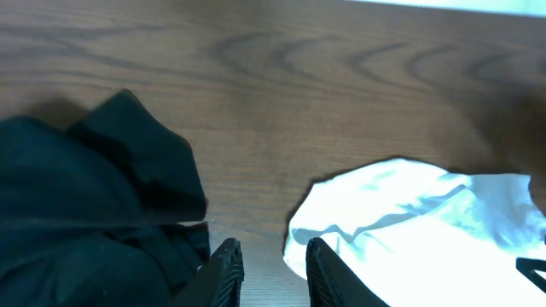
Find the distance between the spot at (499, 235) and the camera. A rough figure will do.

The z-distance from the camera to the spot at (499, 235) is 39 centimeters.

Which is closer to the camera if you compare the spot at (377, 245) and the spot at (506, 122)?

Between the spot at (377, 245) and the spot at (506, 122), the one that comes first in depth is the spot at (377, 245).

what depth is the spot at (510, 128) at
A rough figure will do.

The spot at (510, 128) appears at a camera distance of 43 centimeters.

